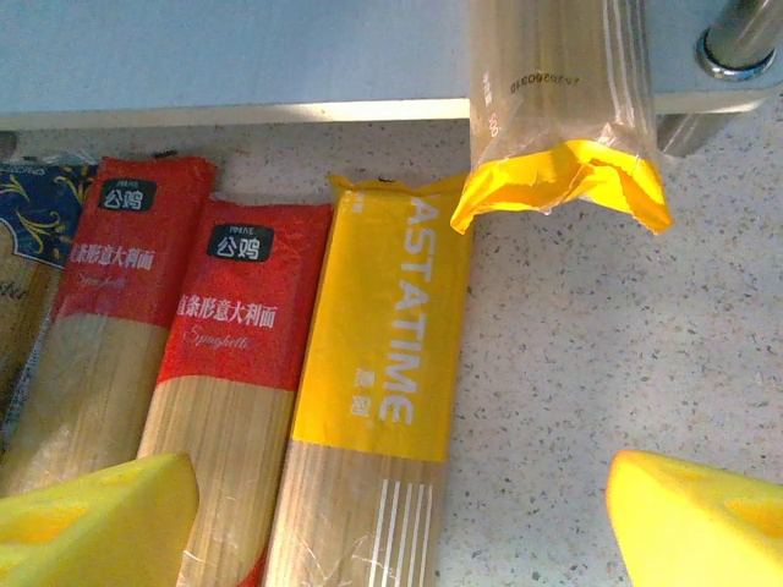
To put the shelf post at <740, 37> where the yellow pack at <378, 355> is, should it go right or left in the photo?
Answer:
left
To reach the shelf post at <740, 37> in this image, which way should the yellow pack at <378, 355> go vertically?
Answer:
up
